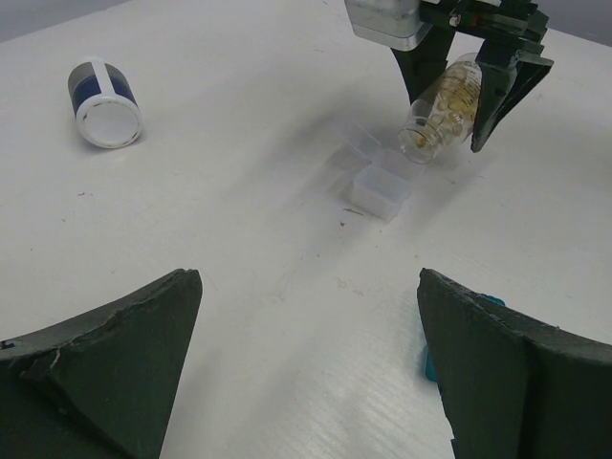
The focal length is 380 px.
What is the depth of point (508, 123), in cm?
38.4
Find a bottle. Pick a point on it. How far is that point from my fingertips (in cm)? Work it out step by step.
Where the fingertips would meet: pixel (306, 278), depth ≈ 14.9 cm
Bottle: pixel (441, 119), depth ≈ 28.5 cm
Ahead = object depth - fingertip depth = 28.5 - 14.9 = 13.6 cm
Right of the fingertips ≈ 10.3 cm
Down from the fingertips ≈ -10.5 cm
Distance = sqrt(ahead^2 + right^2 + down^2) = sqrt(13.6^2 + 10.3^2 + (-10.5)^2) = 20.0 cm
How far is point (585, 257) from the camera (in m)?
0.281
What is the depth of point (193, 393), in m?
0.209
